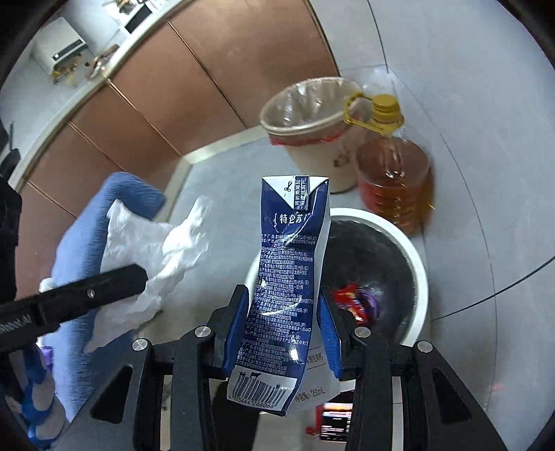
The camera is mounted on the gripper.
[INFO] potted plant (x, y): potted plant not found
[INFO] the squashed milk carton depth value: 4.1 in
